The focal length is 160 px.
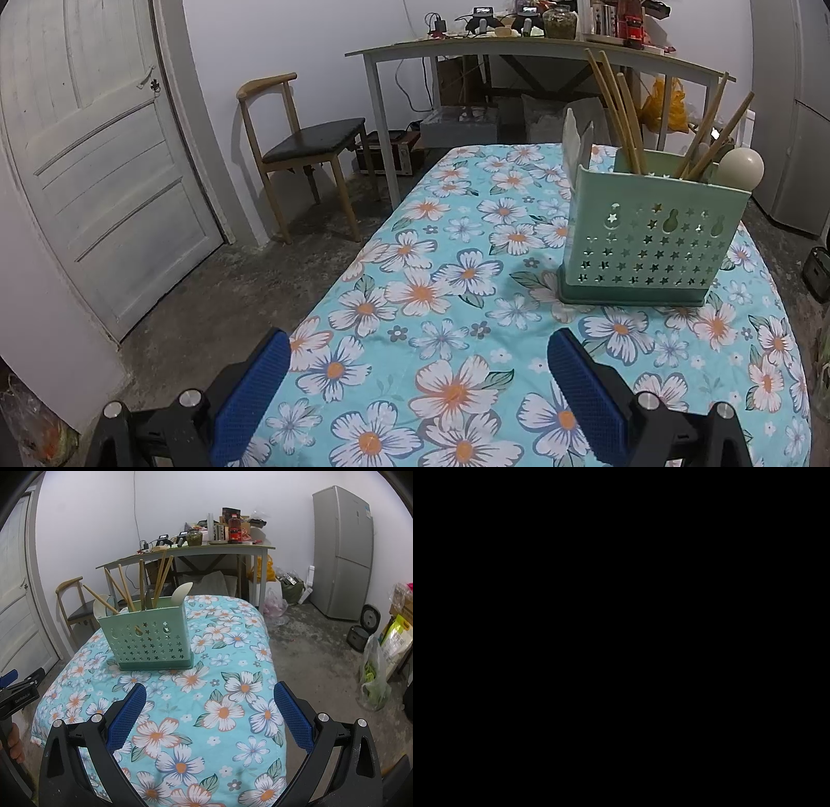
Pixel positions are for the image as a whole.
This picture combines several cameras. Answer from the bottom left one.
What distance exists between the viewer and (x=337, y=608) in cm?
139.7

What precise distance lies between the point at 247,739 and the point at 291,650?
108.5 cm

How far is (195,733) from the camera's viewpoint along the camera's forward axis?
208mm

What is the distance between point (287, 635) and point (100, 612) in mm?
1342

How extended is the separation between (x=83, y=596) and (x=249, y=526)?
1.863 meters

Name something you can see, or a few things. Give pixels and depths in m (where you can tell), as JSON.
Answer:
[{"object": "grey fridge", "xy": [343, 551]}, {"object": "floral tablecloth", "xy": [219, 703], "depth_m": 0.252}, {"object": "mint-green perforated utensil caddy", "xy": [149, 641], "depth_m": 0.292}, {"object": "cluttered side table", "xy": [194, 548], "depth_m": 0.751}]

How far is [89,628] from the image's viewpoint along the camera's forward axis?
130.9 cm

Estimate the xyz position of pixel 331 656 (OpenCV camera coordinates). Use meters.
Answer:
(0.972, 0.122, 1.013)

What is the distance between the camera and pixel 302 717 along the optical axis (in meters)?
0.064

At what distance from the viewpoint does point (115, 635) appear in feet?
0.926

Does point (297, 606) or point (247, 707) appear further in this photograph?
point (297, 606)

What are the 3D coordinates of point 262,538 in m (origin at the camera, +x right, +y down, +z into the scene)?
(0.660, -1.329, 1.669)

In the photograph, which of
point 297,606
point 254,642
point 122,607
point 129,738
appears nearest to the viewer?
point 129,738

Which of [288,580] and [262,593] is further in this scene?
[288,580]

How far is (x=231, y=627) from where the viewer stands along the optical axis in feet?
1.424

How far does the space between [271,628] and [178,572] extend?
1309mm

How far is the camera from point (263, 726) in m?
0.210

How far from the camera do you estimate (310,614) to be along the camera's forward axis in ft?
5.191
